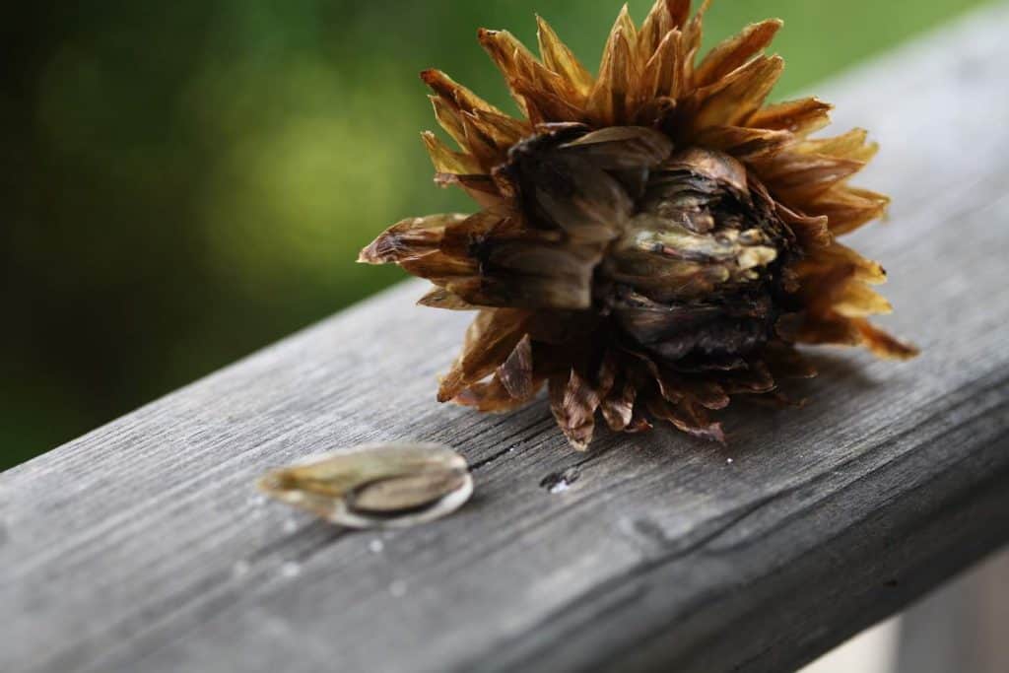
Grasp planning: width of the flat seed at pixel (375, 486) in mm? 7 millimetres
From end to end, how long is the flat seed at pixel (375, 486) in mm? 19 millimetres
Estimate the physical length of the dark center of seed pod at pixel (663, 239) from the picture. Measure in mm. 30 millimetres
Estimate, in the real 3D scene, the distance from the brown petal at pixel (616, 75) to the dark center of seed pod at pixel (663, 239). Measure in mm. 17 millimetres
